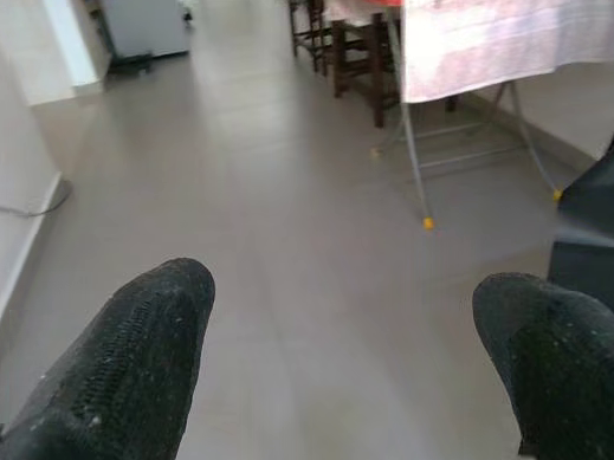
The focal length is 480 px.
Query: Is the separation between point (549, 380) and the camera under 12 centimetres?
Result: yep
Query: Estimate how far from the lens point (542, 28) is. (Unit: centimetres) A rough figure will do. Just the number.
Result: 98
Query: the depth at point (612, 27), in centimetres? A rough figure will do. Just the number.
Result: 97
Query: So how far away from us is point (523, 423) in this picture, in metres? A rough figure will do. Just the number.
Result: 0.08
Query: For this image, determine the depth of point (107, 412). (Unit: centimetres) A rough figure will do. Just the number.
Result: 6
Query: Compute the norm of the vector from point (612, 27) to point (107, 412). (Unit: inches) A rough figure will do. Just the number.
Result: 48
